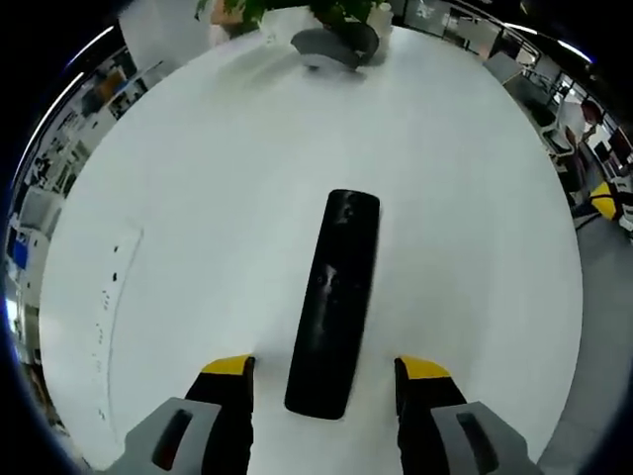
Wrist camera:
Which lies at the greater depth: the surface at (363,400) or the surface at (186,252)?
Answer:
surface at (186,252)
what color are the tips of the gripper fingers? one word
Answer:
Yellow
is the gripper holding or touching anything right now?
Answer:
No, the fingers are open and not holding anything.
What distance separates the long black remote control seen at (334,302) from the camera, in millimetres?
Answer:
123
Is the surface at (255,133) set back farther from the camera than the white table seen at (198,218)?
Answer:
Yes.
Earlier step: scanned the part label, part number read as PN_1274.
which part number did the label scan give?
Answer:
PN_1274
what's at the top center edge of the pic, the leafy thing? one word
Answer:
Plant
